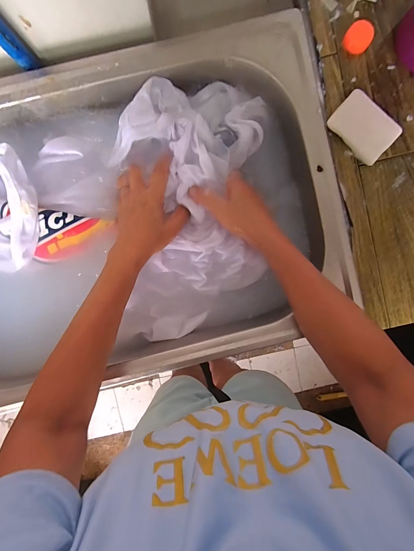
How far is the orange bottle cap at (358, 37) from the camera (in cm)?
34.3
